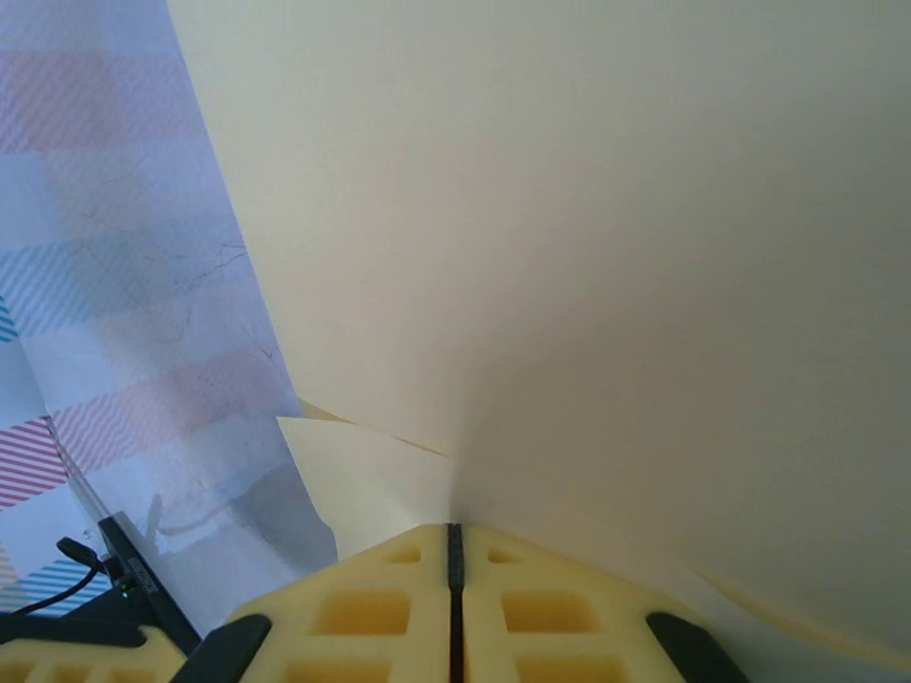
Seen from the gripper's frame, the fingertips reach the paper @ [570, 256] by moving 0.01 m right, 0.05 m up and 0.01 m back.
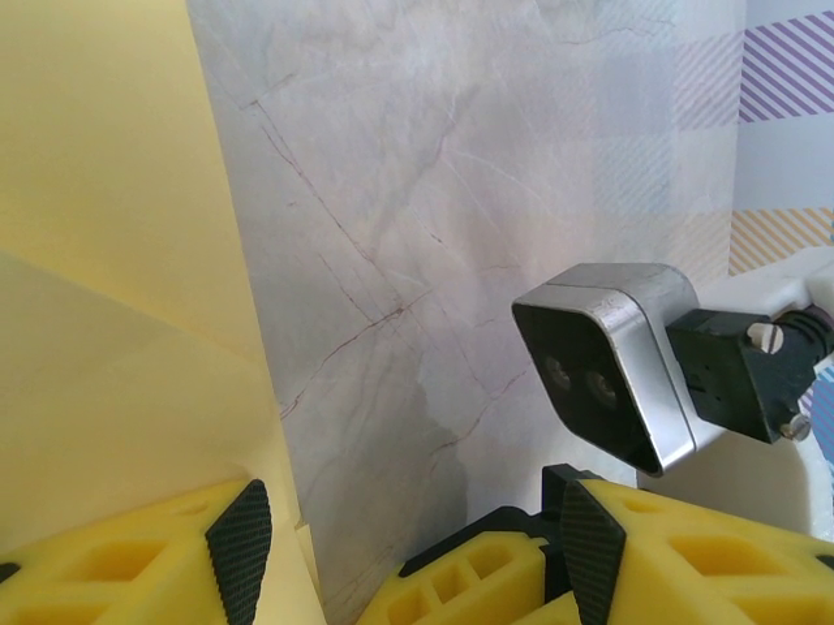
Seen from the gripper's frame, the fingertips reach the paper @ [106, 261] by moving 0.05 m left, 0.05 m up and 0.00 m forward.
